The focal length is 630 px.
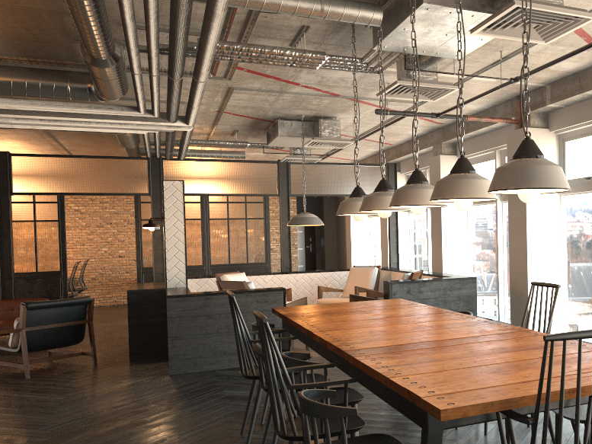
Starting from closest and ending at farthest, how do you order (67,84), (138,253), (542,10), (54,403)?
(542,10) → (54,403) → (67,84) → (138,253)

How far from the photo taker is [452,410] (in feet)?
6.83

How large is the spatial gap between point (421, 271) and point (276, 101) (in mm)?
2858

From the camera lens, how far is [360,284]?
1024 centimetres

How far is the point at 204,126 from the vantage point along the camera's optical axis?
1053 centimetres

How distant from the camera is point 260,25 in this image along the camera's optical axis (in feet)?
18.1

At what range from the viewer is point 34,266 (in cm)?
1205

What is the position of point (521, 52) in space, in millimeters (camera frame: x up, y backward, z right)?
(1628, -5773, 2078)

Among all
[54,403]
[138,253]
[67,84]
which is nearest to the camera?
[54,403]

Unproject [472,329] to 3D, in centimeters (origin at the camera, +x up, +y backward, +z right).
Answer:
(-66, -376, 105)

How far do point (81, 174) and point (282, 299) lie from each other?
16.6 feet

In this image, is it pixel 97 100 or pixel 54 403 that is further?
pixel 97 100

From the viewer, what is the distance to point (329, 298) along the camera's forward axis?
1000cm

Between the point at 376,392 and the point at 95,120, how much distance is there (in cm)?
579

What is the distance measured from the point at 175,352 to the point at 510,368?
16.7 feet

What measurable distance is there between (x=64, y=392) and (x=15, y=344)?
4.57ft

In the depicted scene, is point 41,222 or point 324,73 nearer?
point 324,73

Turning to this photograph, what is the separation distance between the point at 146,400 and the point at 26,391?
1.46m

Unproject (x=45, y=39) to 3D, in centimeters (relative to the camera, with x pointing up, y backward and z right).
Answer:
(152, -626, -198)

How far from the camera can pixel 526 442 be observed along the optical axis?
3.85 m

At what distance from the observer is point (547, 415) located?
205 centimetres

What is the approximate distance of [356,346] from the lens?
11.4 ft

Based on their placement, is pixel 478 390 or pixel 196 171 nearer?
pixel 478 390
